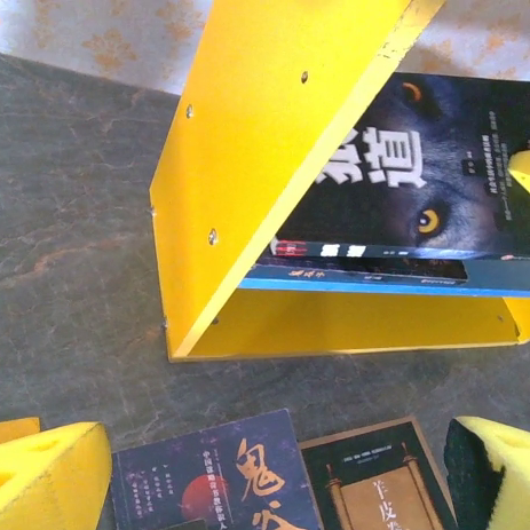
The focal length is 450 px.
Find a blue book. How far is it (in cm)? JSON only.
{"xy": [234, 475], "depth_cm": 34.8}
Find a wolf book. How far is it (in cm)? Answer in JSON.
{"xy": [417, 183], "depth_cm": 32.0}
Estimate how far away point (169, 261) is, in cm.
40.5
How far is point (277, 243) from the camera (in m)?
0.28
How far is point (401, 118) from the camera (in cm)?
33.2
